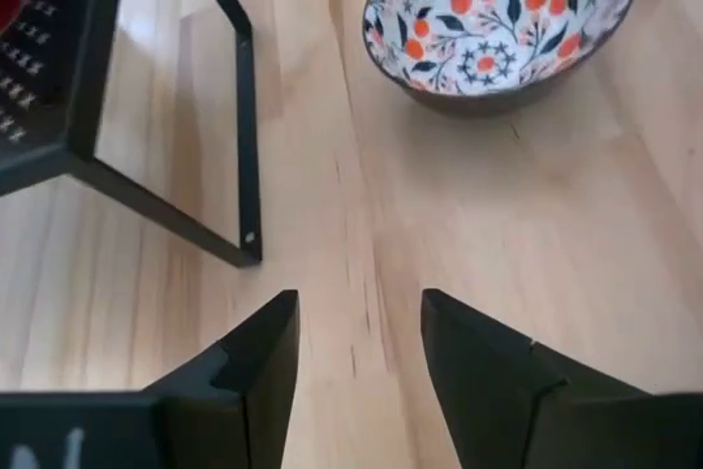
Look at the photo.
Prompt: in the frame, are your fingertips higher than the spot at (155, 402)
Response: Yes.

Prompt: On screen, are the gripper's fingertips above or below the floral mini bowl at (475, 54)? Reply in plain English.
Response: The gripper's fingertips appear below the floral mini bowl at (475, 54) in the frame.

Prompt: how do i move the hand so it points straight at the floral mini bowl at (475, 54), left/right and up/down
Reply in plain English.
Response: Go 8 centimeters to the right and 7 centimeters up.

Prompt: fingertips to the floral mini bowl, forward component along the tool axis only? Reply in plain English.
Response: 17 centimeters forward.

